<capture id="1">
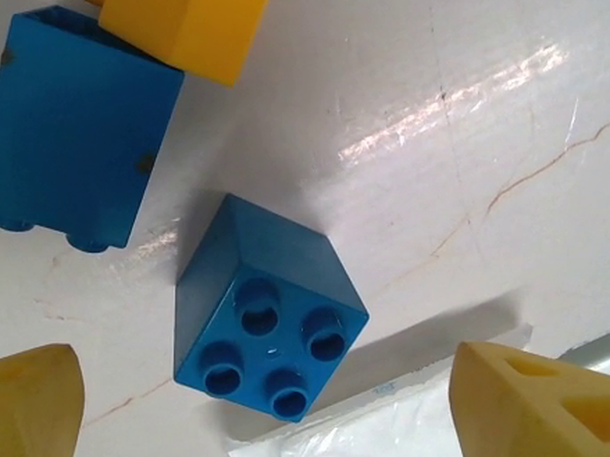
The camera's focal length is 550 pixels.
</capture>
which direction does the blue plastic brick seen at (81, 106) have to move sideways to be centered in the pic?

right

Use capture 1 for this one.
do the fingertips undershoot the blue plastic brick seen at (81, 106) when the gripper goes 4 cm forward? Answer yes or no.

no

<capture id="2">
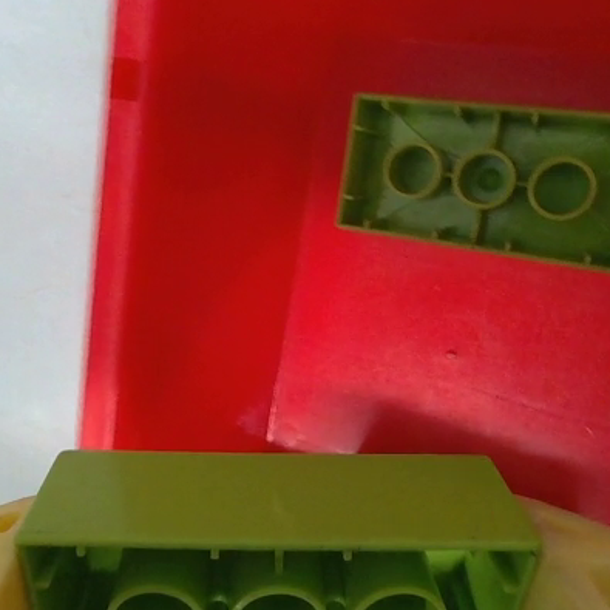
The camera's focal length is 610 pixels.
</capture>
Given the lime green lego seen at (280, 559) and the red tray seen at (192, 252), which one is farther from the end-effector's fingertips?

the red tray

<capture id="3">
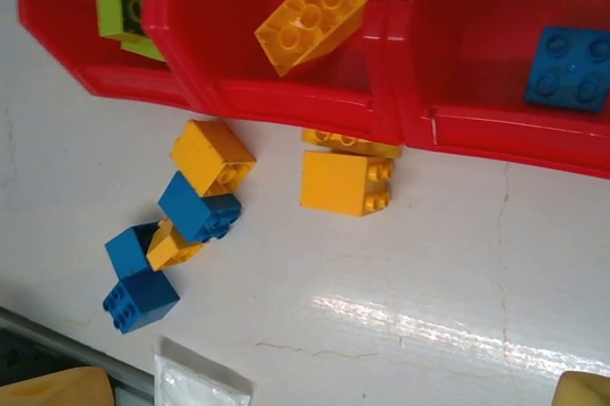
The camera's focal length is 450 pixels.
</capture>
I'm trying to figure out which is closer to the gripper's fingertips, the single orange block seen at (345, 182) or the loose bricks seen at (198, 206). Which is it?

the single orange block

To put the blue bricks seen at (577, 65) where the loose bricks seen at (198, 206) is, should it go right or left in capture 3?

left

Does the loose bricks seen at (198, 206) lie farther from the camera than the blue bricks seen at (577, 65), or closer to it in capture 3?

farther

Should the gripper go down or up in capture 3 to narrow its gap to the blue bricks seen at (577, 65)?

up

